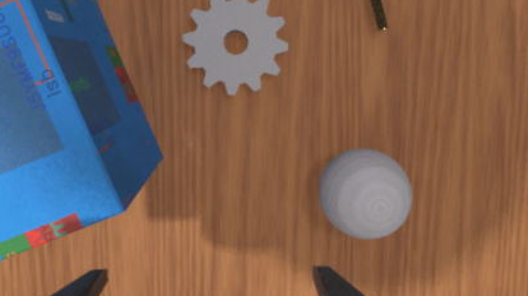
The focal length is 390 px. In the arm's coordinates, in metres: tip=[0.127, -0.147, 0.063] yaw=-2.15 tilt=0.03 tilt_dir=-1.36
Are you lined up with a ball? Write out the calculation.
Ball: at (365, 193)
Spot straight below the gripper: (217, 192)
Gap right in the picture ≈ 0.061 m
Gap up in the picture ≈ 0.011 m
Picture right, in the arm's axes = (cos(yaw), sin(yaw)) = (cos(-2.15), sin(-2.15)) = (-0.547, -0.837)
Picture up, in the arm's axes = (-sin(yaw), cos(yaw)) = (0.837, -0.547)
Move = gap right * picture right + gap up * picture up = 0.061 * (-0.547, -0.837) + 0.011 * (0.837, -0.547) = (-0.024, -0.057) m
Goal = tip + move = (0.127, -0.147) + (-0.024, -0.057) = (0.103, -0.204) m
Distance to move = sqrt((-0.024)^2 + (-0.057)^2) = 0.062 m
Lined up (within 0.02 m)? 0.062 >= 0.02, so no
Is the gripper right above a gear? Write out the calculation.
Gear: at (240, 22)
Spot straight below the gripper: (217, 192)
Gap right in the picture ≈ 0.012 m
Gap up in the picture ≈ 0.082 m
Picture right, in the arm's axes = (cos(yaw), sin(yaw)) = (cos(-2.15), sin(-2.15)) = (-0.547, -0.837)
Picture up, in the arm's axes = (-sin(yaw), cos(yaw)) = (0.837, -0.547)
Move = gap right * picture right + gap up * picture up = 0.012 * (-0.547, -0.837) + 0.082 * (0.837, -0.547) = (0.062, -0.055) m
Goal = tip + move = (0.127, -0.147) + (0.062, -0.055) = (0.189, -0.202) m
Distance to move = sqrt(0.062^2 + (-0.055)^2) = 0.083 m
Lined up (within 0.02 m)? 0.083 >= 0.02, so no
